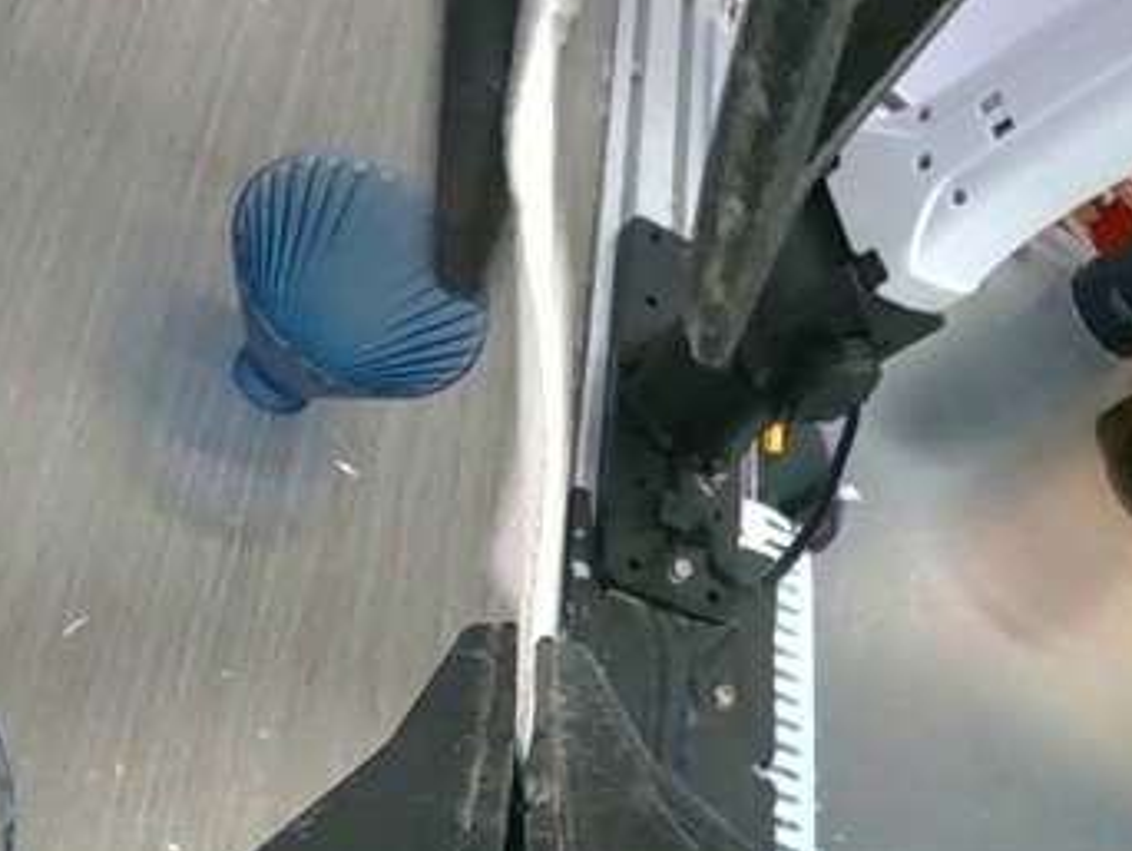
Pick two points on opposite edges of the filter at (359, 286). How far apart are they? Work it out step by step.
Real span ≈ 8.5 cm
Opposite edges: (356, 159), (362, 394)
Span in the image = √((362 − 356)² + (394 − 159)²) = 235 px
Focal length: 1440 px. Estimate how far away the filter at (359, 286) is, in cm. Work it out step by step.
Depth = focal length × real span ÷ span in the image = 1440 × 8.5 ÷ 235 = 52.1 cm
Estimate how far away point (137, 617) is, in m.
0.469
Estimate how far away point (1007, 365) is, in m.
0.828
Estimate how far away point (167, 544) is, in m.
0.486
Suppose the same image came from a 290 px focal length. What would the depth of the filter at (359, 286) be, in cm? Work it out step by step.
Depth = focal length × real span ÷ span in the image = 290 × 8.5 ÷ 235 = 10.5 cm
